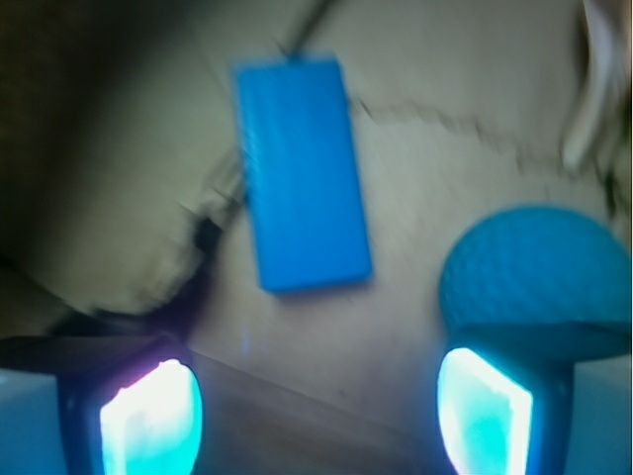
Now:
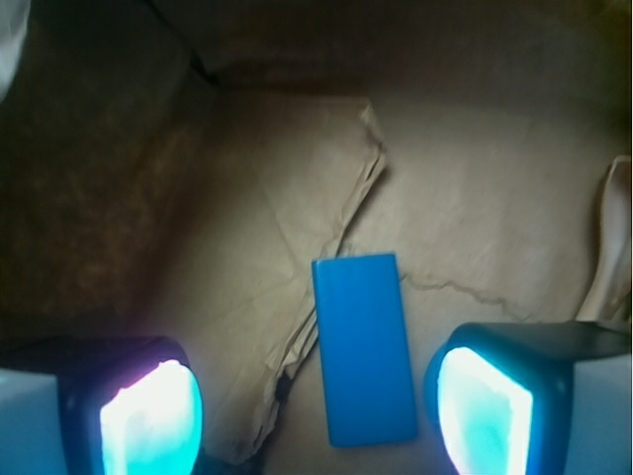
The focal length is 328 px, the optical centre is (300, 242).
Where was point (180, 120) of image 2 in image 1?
out of view
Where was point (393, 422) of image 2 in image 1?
[339, 258]
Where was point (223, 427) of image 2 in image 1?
[140, 296]
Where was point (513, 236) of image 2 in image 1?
[490, 48]
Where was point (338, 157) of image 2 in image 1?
out of view
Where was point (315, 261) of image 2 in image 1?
[242, 69]
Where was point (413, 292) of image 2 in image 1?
[369, 119]
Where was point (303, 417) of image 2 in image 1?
[235, 276]
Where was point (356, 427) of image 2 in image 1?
[293, 268]
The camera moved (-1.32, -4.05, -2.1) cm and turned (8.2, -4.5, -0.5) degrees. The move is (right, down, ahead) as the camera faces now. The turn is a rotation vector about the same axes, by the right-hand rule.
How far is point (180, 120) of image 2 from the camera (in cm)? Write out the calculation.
Same point in image 1: out of view, so can't triangulate
Depth ≈ 15.0 cm
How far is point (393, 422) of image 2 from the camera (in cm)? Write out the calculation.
Same point in image 1: (339, 258)
Lens distortion: small
Without the rotation = (339, 258) rotated by (-8.2, 4.5, 0.5) degrees = (366, 307)
Disparity in y = 307 - 422 = -115 px
Pixels from centre = 307 - 242 = 65 px
Depth = (focal length * move down - pixels from centre * move ahead) / disparity = (328 * (-4.05) - 65 * (-2.1)) / (-115) = (-1328.4 - (-136.5)) / (-115) = -1191.9 / (-115) = 10.4 cm
